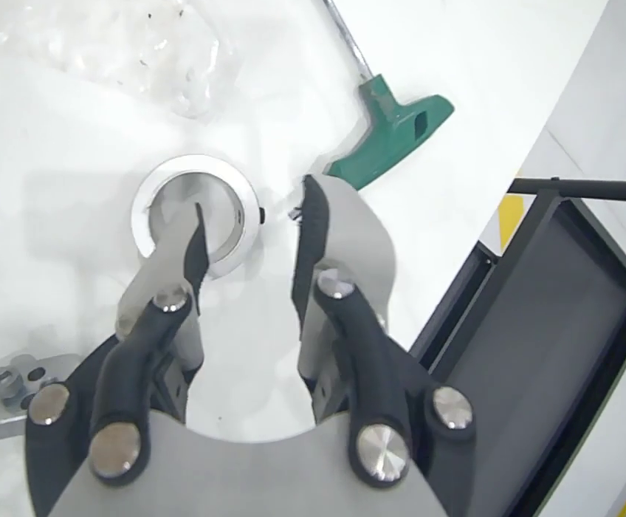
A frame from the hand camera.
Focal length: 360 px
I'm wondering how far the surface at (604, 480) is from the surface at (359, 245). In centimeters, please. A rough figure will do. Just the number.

236

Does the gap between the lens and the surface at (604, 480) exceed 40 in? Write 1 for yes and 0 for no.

1

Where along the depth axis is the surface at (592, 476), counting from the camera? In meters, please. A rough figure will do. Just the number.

1.71

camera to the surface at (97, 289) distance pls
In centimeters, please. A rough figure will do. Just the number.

14

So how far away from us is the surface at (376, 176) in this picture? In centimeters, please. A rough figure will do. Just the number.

16

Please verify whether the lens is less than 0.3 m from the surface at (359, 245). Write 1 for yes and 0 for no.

1

